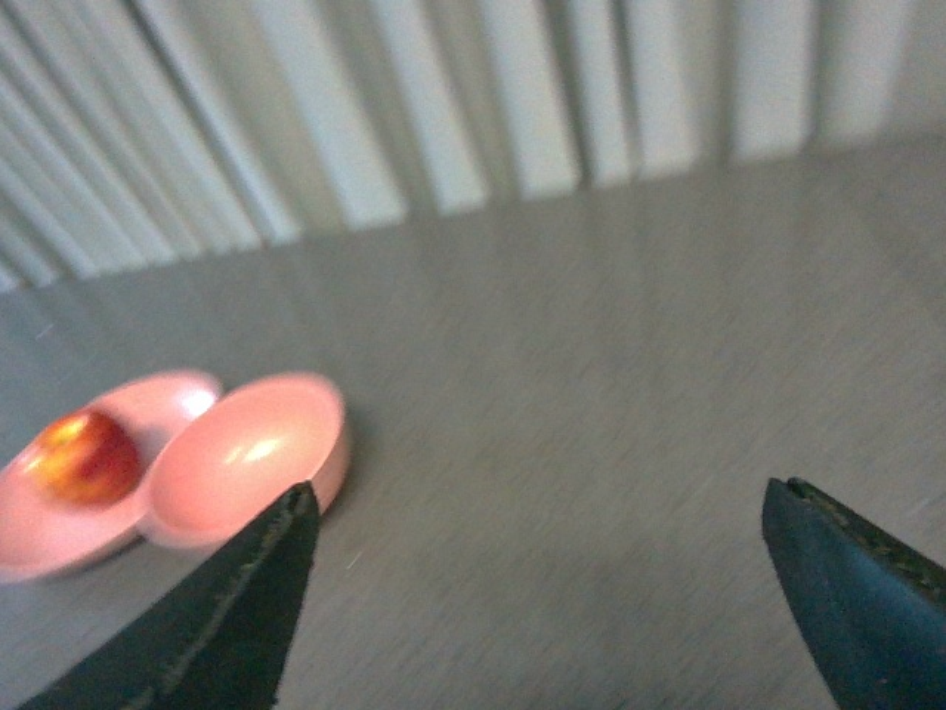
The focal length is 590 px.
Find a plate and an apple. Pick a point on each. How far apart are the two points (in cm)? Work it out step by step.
Plate: pixel (45, 536), depth ≈ 44.8 cm
Apple: pixel (87, 454), depth ≈ 42.1 cm
Difference in the image plane ≈ 8.4 cm
Depth difference = 44.8 - 42.1 = 2.7 cm
Total distance = √(difference in the image plane² + depth difference²) = √(8.4² + 2.7²) = 8.8 cm
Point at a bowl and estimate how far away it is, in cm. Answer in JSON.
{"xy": [250, 457], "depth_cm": 43.4}
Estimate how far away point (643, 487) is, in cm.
34.5
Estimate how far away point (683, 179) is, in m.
0.612
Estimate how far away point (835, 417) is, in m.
0.346
